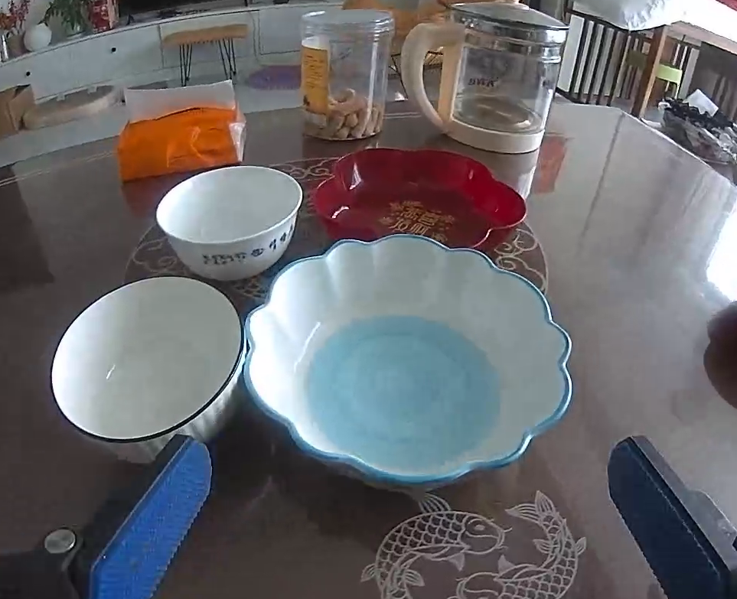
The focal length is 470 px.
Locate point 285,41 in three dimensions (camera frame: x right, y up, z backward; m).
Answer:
(-0.522, 1.540, -2.500)

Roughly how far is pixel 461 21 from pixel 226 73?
2.408 metres

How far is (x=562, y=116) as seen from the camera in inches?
27.92

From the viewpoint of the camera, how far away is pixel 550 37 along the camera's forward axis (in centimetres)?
46.9

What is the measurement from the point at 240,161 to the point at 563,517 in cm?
47.3

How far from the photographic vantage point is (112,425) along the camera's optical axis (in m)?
0.226

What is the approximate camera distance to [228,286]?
0.355 meters

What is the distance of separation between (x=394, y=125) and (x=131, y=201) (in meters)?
0.356

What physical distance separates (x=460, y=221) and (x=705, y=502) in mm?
373

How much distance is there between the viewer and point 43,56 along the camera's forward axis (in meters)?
2.034

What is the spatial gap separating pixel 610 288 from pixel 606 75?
2313mm

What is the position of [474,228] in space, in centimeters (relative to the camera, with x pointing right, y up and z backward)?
(9.6, 6.4, -41.5)

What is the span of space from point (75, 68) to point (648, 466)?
3108mm

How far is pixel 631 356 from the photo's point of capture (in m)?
0.313

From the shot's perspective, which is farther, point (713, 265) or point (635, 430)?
point (713, 265)

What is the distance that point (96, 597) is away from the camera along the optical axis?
55mm

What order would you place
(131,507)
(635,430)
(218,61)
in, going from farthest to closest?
(218,61) > (635,430) > (131,507)

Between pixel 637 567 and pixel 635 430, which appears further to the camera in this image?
pixel 635 430

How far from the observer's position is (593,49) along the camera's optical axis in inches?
80.25

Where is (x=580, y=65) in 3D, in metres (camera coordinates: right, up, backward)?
(1.127, 1.286, -2.149)

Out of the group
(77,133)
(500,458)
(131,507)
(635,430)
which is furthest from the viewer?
(77,133)

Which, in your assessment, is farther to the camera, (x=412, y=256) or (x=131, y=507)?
(x=412, y=256)

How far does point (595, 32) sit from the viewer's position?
1.974 metres
